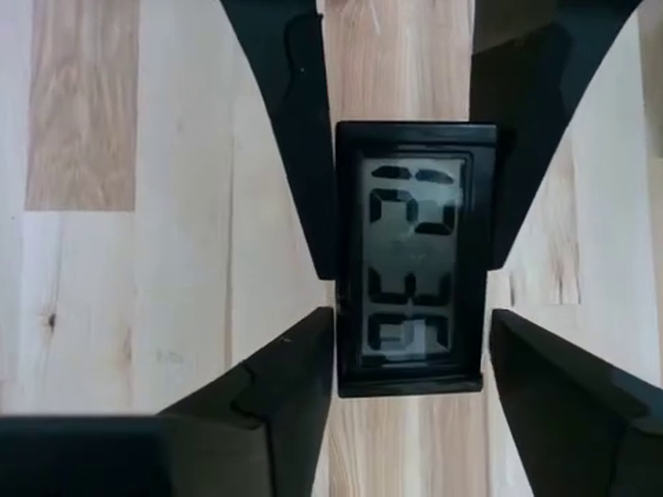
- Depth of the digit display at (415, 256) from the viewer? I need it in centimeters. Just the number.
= 9.6
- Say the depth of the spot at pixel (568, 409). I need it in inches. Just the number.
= 2.7
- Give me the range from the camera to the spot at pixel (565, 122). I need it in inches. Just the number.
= 3.5
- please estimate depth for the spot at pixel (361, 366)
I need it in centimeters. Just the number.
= 10.1
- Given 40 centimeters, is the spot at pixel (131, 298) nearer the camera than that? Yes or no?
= yes
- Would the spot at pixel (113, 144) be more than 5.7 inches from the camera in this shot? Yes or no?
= yes
